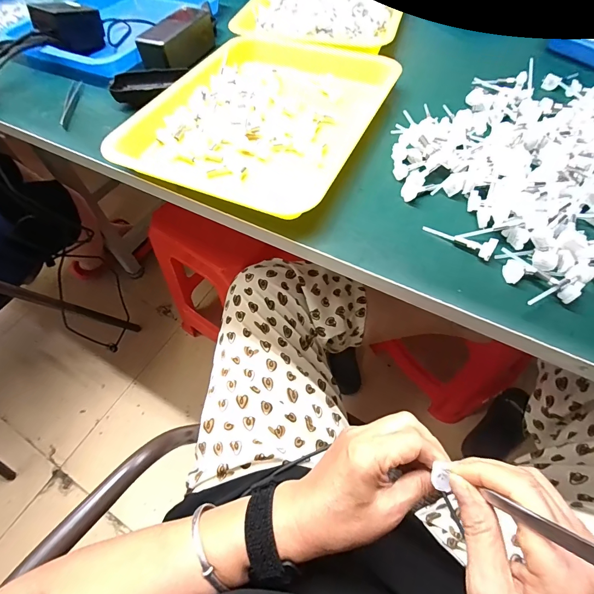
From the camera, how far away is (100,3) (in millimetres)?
665

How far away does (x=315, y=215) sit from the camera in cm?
34.7

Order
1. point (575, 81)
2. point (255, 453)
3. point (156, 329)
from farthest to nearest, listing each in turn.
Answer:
point (156, 329)
point (575, 81)
point (255, 453)

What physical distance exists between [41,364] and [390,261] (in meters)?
1.196

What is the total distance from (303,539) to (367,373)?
0.790 metres

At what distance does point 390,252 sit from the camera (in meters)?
0.321

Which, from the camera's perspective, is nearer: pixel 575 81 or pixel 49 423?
pixel 575 81

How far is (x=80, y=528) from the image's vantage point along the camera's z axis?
0.312m

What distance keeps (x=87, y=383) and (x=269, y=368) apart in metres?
0.869

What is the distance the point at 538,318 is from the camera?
0.282 metres

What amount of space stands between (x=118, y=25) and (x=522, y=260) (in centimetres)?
72.3

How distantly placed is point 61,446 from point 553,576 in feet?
3.741

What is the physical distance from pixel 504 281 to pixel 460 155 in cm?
14.9

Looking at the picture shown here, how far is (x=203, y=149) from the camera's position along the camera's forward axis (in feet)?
1.306

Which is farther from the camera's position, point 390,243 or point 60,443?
point 60,443

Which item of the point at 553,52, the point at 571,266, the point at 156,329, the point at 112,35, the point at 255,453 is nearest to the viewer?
the point at 571,266

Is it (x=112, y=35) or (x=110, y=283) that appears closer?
(x=112, y=35)

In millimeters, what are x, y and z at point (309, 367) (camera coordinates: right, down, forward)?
(19, 102, 490)

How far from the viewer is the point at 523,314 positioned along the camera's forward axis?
11.14 inches

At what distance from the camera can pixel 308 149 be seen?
1.308 feet

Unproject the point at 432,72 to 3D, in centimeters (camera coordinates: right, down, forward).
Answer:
(19.5, -32.2, 48.7)

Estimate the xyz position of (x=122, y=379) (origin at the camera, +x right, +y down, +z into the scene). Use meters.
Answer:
(-0.536, 0.255, 1.046)

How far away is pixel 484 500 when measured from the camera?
209 millimetres
